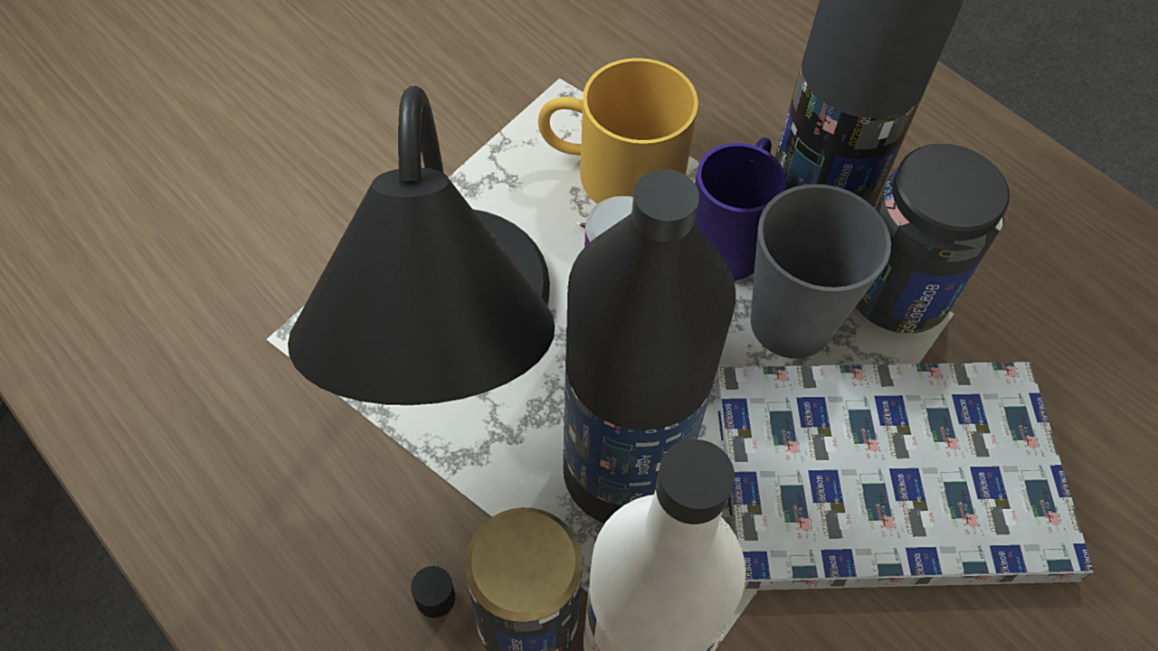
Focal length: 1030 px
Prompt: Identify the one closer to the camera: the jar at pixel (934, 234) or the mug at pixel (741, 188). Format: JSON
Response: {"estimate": "jar"}

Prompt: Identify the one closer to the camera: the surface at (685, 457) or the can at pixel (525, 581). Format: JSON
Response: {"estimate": "surface at (685, 457)"}

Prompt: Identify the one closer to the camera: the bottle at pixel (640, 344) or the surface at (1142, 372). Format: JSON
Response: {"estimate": "bottle at pixel (640, 344)"}

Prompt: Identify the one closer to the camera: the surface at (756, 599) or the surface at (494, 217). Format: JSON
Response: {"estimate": "surface at (756, 599)"}

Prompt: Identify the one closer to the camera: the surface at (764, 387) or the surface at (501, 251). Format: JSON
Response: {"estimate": "surface at (501, 251)"}

